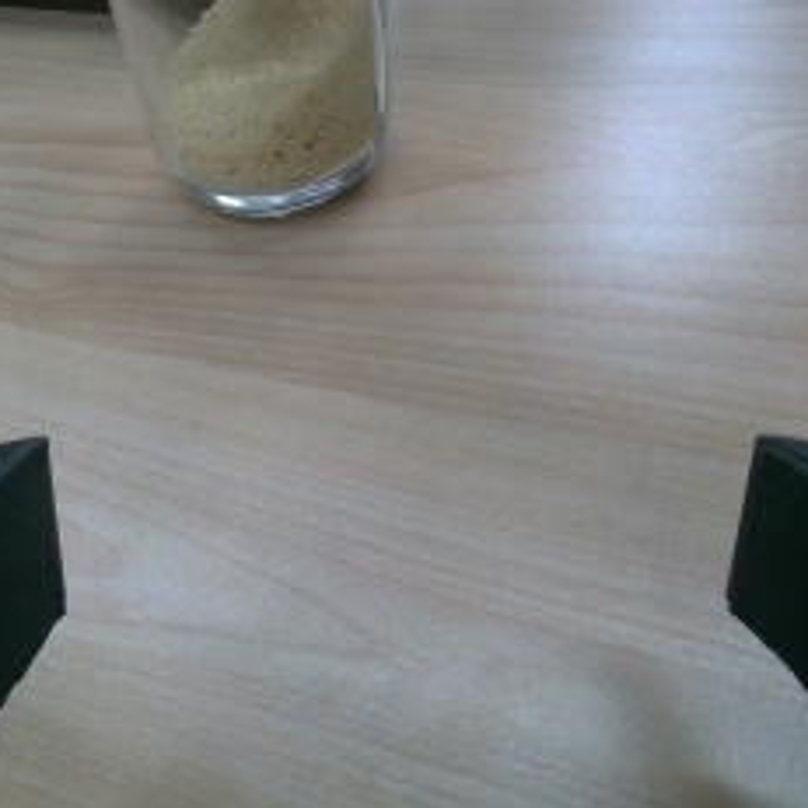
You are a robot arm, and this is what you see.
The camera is 12 cm above the table.
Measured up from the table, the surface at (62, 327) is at 0 cm.
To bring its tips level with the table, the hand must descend 3 cm.
